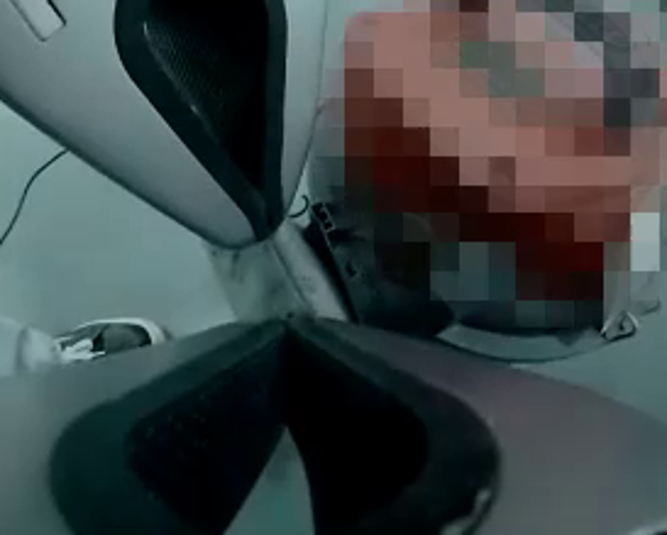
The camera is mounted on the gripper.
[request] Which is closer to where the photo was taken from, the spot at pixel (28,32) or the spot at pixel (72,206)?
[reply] Going with the spot at pixel (28,32).
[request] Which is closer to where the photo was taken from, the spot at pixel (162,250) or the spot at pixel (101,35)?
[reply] Going with the spot at pixel (101,35).
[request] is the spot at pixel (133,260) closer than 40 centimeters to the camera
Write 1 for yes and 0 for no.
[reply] 0
